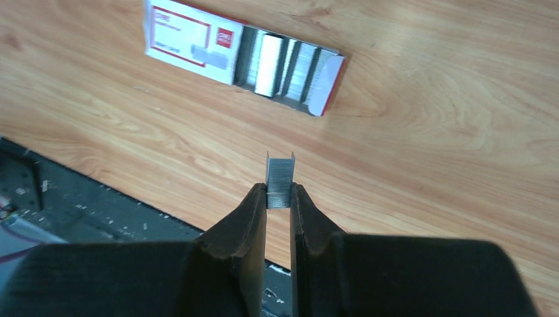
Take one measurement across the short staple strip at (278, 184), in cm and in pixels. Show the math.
Physical size: about 2.4 cm
Edges: (278, 208), (280, 158)
Apparent size = sqrt((280 - 278)^2 + (208 - 158)^2) = 50 px
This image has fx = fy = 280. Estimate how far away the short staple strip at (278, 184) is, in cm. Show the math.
Depth = focal length * physical size / apparent size = 280 * 2.4 / 50 = 13.4 cm
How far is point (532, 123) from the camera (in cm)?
15.0
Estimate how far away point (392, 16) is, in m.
0.149
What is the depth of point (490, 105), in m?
0.153
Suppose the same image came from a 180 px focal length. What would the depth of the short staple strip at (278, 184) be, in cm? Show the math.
Depth = focal length * physical size / apparent size = 180 * 2.4 / 50 = 8.6 cm
